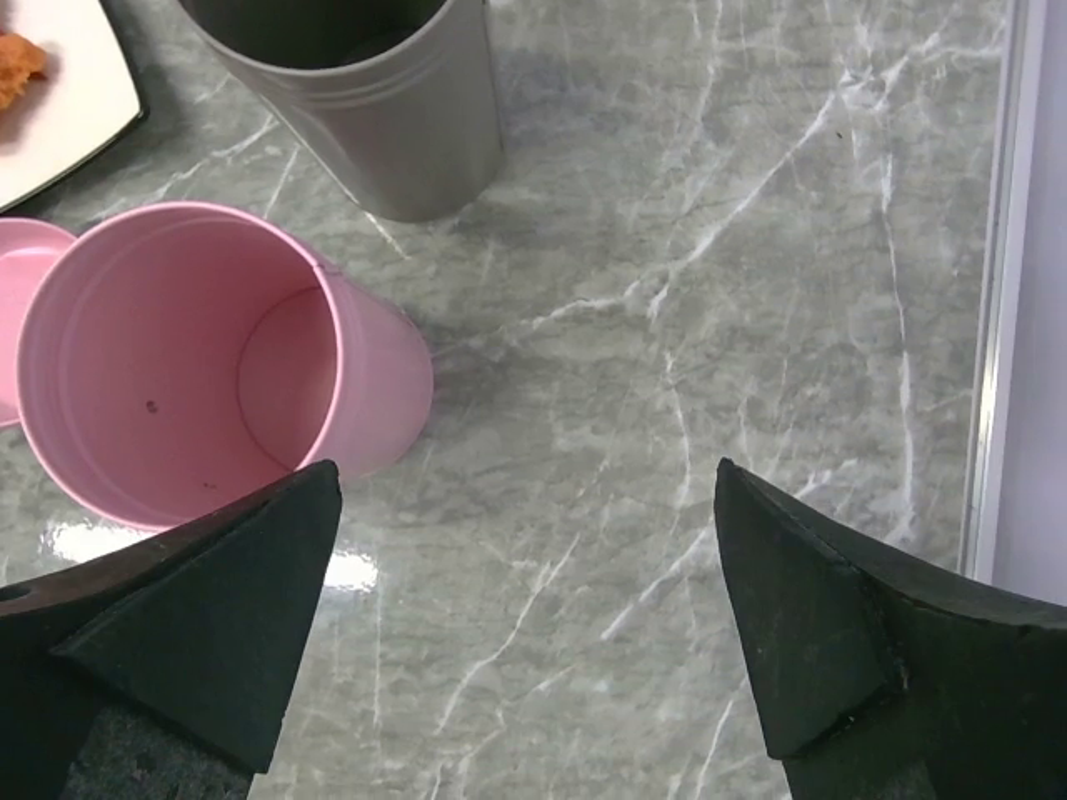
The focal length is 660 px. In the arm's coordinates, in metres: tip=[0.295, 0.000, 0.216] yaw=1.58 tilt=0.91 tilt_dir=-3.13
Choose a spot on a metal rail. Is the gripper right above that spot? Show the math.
Metal rail: at (1002, 332)
Going straight down, the gripper lands at: (545, 443)
Offset right in the picture ≈ 0.255 m
Offset up in the picture ≈ 0.061 m
Picture right, in the arm's axes = (cos(yaw), sin(yaw)) = (cos(1.58), sin(1.58)) = (-0.009, 1.000)
Picture up, in the arm's axes = (-sin(yaw), cos(yaw)) = (-1.000, -0.009)
Move = offset right * picture right + offset up * picture up = 0.255 * (-0.009, 1.000) + 0.061 * (-1.000, -0.009) = (-0.063, 0.254) m
Target = tip + move = (0.295, 0.000) + (-0.063, 0.254) = (0.232, 0.254) m
Distance to move = sqrt((-0.063)^2 + 0.254^2) = 0.262 m
Lined up (within 0.02 m)? 0.262 >= 0.02, so no
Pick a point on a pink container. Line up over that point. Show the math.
Pink container: at (165, 369)
Going straight down, the gripper lands at: (545, 443)
Offset right in the picture ≈ -0.161 m
Offset up in the picture ≈ 0.034 m
Picture right, in the arm's axes = (cos(yaw), sin(yaw)) = (cos(1.58), sin(1.58)) = (-0.009, 1.000)
Picture up, in the arm's axes = (-sin(yaw), cos(yaw)) = (-1.000, -0.009)
Move = offset right * picture right + offset up * picture up = -0.161 * (-0.009, 1.000) + 0.034 * (-1.000, -0.009) = (-0.033, -0.161) m
Target = tip + move = (0.295, 0.000) + (-0.033, -0.161) = (0.262, -0.161) m
Distance to move = sqrt((-0.033)^2 + (-0.161)^2) = 0.164 m
Lined up already (within 0.02 m)? 0.164 >= 0.02, so no
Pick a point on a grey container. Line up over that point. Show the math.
Grey container: at (360, 100)
Going straight down, the gripper lands at: (545, 443)
Offset right in the picture ≈ -0.060 m
Offset up in the picture ≈ 0.123 m
Picture right, in the arm's axes = (cos(yaw), sin(yaw)) = (cos(1.58), sin(1.58)) = (-0.009, 1.000)
Picture up, in the arm's axes = (-sin(yaw), cos(yaw)) = (-1.000, -0.009)
Move = offset right * picture right + offset up * picture up = -0.060 * (-0.009, 1.000) + 0.123 * (-1.000, -0.009) = (-0.122, -0.061) m
Target = tip + move = (0.295, 0.000) + (-0.122, -0.061) = (0.173, -0.061) m
Distance to move = sqrt((-0.122)^2 + (-0.061)^2) = 0.136 m
Lined up already (within 0.02 m)? 0.136 >= 0.02, so no
